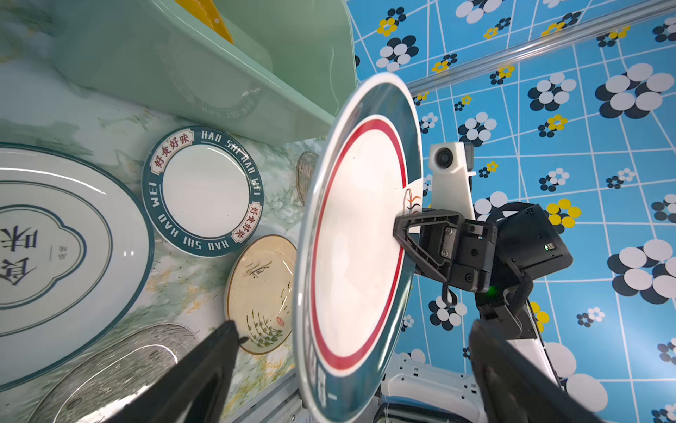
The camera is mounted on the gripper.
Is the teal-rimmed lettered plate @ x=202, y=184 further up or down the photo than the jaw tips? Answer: Up
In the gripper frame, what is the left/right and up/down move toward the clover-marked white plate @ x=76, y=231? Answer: Left: 26.8cm and down: 4.5cm
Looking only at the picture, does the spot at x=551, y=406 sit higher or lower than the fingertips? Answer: Lower
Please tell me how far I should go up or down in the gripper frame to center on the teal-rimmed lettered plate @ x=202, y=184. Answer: Down: 5.4cm
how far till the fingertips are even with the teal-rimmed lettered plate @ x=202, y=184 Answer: Roughly 26.1cm
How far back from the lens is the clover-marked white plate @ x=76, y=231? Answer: Roughly 23.1cm
